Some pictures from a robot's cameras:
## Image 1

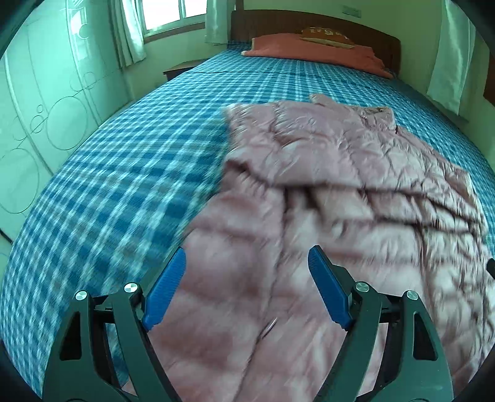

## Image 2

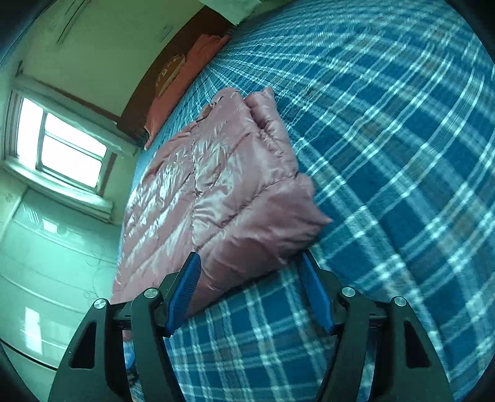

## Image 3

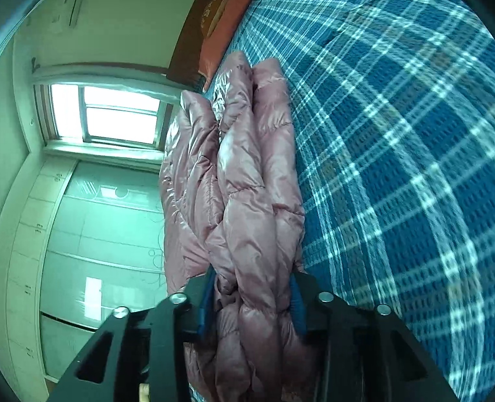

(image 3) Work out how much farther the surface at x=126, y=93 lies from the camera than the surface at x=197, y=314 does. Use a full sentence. The difference in camera distance, the surface at x=126, y=93 minus the surface at x=197, y=314, is 158.6 centimeters.
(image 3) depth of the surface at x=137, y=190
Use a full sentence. The estimated depth of the surface at x=137, y=190 from the camera is 225.0 centimeters.
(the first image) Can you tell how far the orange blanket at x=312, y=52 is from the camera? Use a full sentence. The distance between the camera and the orange blanket at x=312, y=52 comes out to 97.6 centimeters.
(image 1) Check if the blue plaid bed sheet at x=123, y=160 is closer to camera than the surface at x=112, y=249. No
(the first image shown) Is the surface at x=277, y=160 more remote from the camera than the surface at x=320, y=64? No
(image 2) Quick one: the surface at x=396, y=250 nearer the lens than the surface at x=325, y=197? Yes
